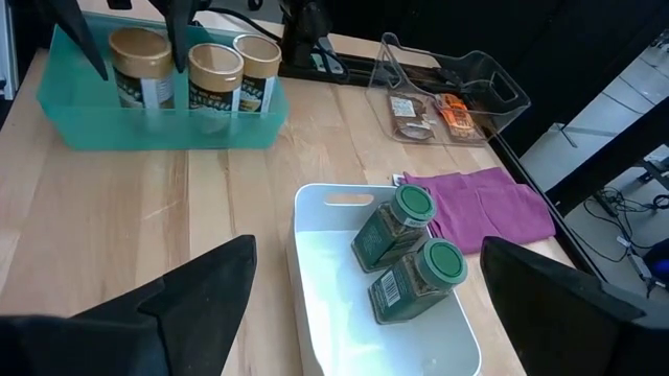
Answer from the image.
Question: Does the tan-lidded spice jar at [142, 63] lie within pixel columns width / 2 to width?
(A) yes (B) no
Answer: (B)

Question: To move the view from the lid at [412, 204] over to the tan-lidded spice jar, should the camera pan right or left?
(A) left (B) right
Answer: (A)

Question: If detections are sorted by top-left-origin y in descending order, which comes first, the tan-lidded spice jar or the lid?
(A) the tan-lidded spice jar (B) the lid
Answer: (B)

